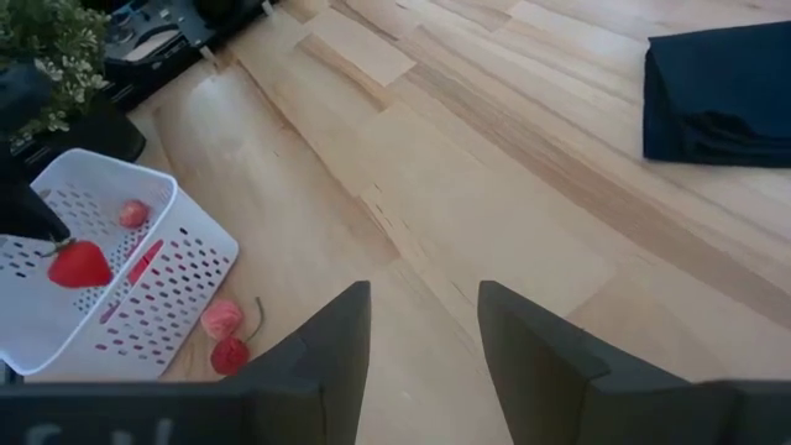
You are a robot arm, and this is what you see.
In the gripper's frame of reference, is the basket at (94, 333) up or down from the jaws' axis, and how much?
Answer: down 10.1 cm
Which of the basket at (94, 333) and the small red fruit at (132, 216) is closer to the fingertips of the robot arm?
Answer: the basket
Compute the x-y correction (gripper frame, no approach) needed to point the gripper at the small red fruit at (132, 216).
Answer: left 27.6 cm, down 8.0 cm
